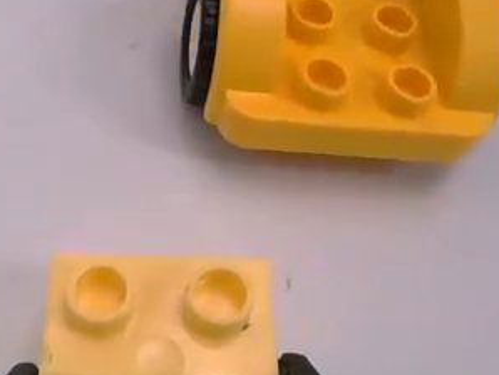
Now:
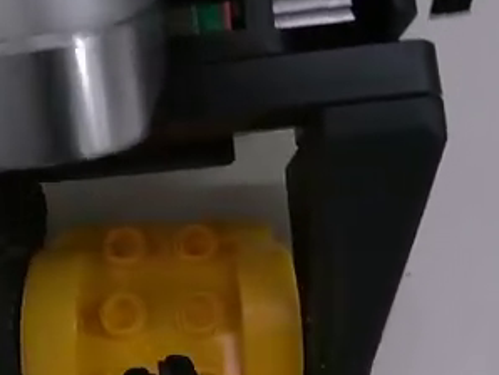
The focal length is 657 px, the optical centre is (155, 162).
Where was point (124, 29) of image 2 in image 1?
moved
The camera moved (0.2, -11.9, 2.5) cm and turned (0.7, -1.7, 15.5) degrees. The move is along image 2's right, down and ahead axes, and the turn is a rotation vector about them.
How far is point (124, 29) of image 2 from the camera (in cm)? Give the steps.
In image 1: it moved, so can't triangulate
Depth by eye ≈ 5.0 cm
